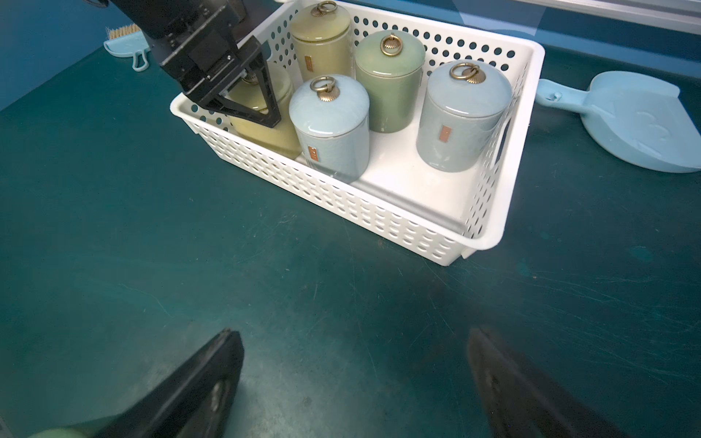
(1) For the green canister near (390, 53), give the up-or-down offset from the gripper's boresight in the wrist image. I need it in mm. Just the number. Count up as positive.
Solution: 109
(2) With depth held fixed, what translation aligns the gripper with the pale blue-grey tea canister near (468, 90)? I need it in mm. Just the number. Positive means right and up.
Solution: (109, 77)
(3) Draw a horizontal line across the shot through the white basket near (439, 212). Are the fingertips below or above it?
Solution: below
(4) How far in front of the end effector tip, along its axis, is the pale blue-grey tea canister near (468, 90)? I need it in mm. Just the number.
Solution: 201
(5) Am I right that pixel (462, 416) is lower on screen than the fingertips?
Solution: yes
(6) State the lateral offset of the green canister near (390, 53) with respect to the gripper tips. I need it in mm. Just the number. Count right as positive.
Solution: 37
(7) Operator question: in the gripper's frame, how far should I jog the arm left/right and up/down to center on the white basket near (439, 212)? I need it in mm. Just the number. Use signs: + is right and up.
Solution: (97, -42)
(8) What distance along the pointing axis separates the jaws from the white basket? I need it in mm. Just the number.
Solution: 192
